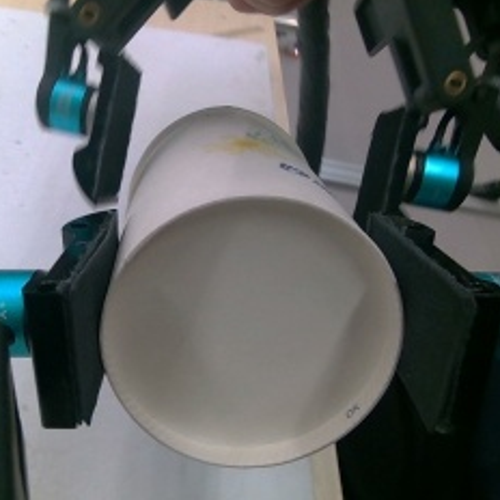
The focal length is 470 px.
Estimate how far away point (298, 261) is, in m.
0.081
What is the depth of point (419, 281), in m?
0.087
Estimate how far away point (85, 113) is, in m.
0.134
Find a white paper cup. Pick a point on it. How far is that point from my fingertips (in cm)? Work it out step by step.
Where the fingertips would meet: at (240, 271), depth ≈ 11.4 cm
White paper cup: at (253, 322), depth ≈ 8.4 cm
Ahead = object depth - fingertip depth = 8.4 - 11.4 = -3.0 cm
Right of the fingertips ≈ 0.0 cm
Down from the fingertips ≈ 0.7 cm
Straight-line distance = √(ahead² + right² + down²) = √((-3.0)² + 0.0² + 0.7²) = 3.1 cm
